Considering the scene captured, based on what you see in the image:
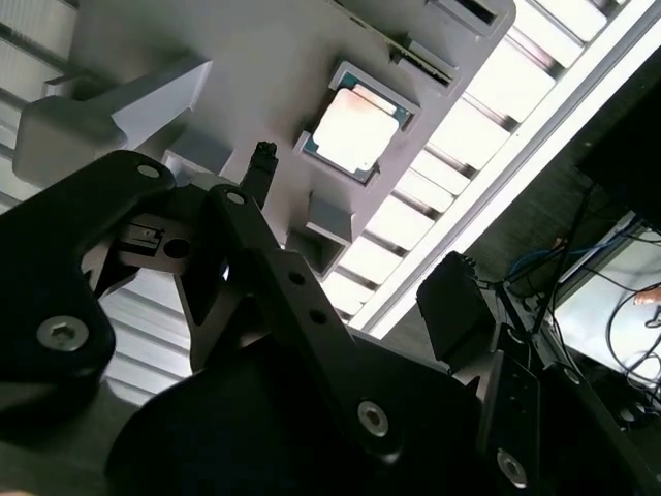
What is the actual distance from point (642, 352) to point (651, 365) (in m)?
0.08

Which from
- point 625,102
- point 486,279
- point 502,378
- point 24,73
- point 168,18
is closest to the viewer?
point 502,378

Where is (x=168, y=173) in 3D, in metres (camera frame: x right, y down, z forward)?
(-0.041, -0.019, 0.104)

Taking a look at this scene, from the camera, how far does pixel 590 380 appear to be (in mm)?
1578

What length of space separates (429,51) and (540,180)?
1.11 m

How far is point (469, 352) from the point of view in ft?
0.40

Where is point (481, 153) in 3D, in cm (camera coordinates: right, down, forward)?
(10.5, -6.4, 28.1)

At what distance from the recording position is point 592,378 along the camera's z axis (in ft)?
5.12

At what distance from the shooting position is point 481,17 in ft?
0.70

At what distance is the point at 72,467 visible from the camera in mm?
51

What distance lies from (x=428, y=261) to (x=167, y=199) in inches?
10.30

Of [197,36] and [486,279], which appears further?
[486,279]

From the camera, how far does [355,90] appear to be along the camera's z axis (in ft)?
0.79

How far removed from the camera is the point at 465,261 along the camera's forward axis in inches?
5.66

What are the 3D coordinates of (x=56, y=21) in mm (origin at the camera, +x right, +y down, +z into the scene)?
(-162, -134, 241)

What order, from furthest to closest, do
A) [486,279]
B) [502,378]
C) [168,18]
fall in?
1. [486,279]
2. [168,18]
3. [502,378]

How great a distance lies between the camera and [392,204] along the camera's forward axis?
303 mm

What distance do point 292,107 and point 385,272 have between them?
15.0 centimetres

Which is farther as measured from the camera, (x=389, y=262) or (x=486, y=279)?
(x=486, y=279)

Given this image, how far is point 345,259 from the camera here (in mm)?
331

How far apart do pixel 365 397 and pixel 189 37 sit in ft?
0.80

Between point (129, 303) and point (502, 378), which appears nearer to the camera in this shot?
point (502, 378)

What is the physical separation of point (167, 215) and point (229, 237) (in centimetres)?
1.7
